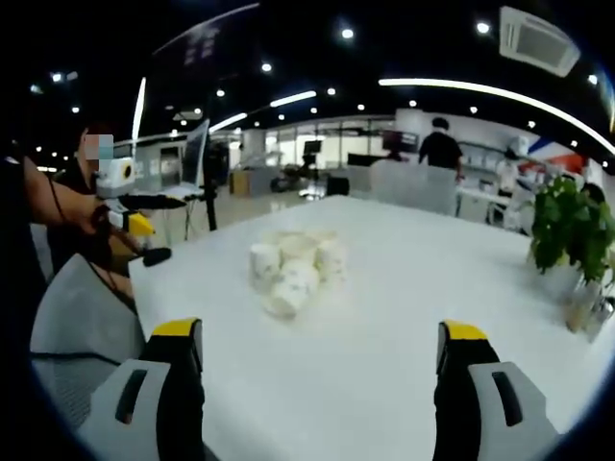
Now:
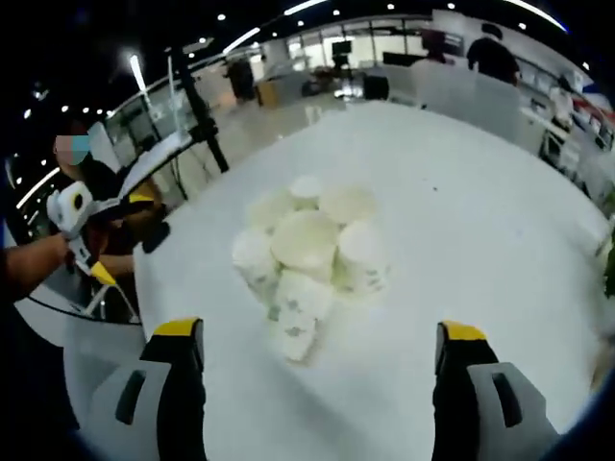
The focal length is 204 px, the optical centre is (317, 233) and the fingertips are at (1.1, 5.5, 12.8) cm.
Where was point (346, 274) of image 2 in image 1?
[323, 265]
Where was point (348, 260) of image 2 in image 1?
[325, 253]
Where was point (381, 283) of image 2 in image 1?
[344, 275]
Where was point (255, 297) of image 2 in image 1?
[256, 292]
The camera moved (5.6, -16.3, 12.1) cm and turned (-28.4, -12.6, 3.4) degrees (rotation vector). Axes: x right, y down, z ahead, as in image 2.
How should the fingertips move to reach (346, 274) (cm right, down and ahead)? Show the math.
Match in image 1: (323, 265)
Lens distortion: small
Corrected for the turn = (323, 265) rotated by (28.4, 12.6, -3.4) degrees = (370, 158)
Parallax in y = 158 − 274 = -116 px
Pixels from centre = 158 − 233 = -75 px
Depth = (focal length × move down − pixels from centre × move ahead) / parallax = (204 × (-16.3) − (-75) × 12.1) / (-116) = (-3325.2 − (-907.5)) / (-116) = -2417.7 / (-116) = 20.8 cm
Right of the camera = (x − centre x) × depth / focal length = (346 − 317) × 20.8 / 204 = 3.0 cm
Down from the camera = (y − centre y) × depth / focal length = (274 − 233) × 20.8 / 204 = 4.2 cm
Offset = (right, down, depth) − fingertips = (3.0, 4.2, 20.8) − (1.1, 5.5, 12.8) = (1.9, -1.3, 8.0) cm
Between the fingers? no
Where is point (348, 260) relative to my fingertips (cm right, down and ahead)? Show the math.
Match in image 1: (325, 253)
Lens distortion: small
Corrected for the turn = (325, 253) rotated by (28.4, 12.6, -3.4) degrees = (373, 144)
Parallax in y = 144 − 260 = -116 px
Pixels from centre = 144 − 233 = -89 px
Depth = (focal length × move down − pixels from centre × move ahead) / parallax = (204 × (-16.3) − (-89) × 12.1) / (-116) = (-3325.2 − (-1076.9)) / (-116) = -2248.3 / (-116) = 19.4 cm
Right of the camera = (x − centre x) × depth / focal length = (348 − 317) × 19.4 / 204 = 2.9 cm
Down from the camera = (y − centre y) × depth / focal length = (260 − 233) × 19.4 / 204 = 2.6 cm
Offset = (right, down, depth) − fingertips = (2.9, 2.6, 19.4) − (1.1, 5.5, 12.8) = (1.8, -2.9, 6.6) cm
Between the fingers? no
